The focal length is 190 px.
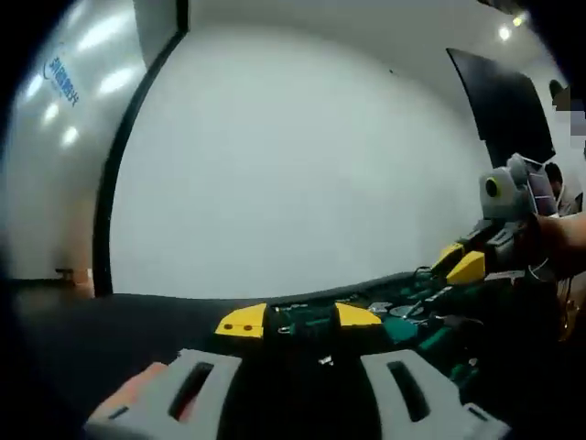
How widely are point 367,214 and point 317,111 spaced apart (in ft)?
1.688

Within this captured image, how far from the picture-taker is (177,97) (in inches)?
23.41

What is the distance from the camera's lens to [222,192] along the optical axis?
23.74 inches

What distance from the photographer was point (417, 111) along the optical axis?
1127 millimetres

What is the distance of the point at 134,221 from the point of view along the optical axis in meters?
0.483

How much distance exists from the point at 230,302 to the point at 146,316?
0.257 metres

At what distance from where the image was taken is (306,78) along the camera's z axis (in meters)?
0.820

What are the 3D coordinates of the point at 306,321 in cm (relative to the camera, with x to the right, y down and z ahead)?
(1.4, 15.1, 26.1)

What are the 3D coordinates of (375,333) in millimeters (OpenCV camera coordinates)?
(35, 51, 71)

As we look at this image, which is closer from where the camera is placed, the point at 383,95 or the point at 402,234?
the point at 402,234

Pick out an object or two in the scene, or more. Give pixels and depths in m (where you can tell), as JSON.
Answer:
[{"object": "toolbox", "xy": [417, 307], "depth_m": 0.234}, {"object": "white wall", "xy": [302, 156], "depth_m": 0.718}, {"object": "dark screen", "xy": [508, 105]}]

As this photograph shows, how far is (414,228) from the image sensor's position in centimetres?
85.4

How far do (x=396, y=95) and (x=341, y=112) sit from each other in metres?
0.668

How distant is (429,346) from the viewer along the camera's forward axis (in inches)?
4.78

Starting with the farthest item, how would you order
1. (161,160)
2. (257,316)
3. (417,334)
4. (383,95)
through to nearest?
1. (383,95)
2. (161,160)
3. (417,334)
4. (257,316)

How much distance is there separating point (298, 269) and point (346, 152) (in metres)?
0.530

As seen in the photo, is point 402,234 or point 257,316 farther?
point 402,234

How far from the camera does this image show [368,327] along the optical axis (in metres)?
0.077
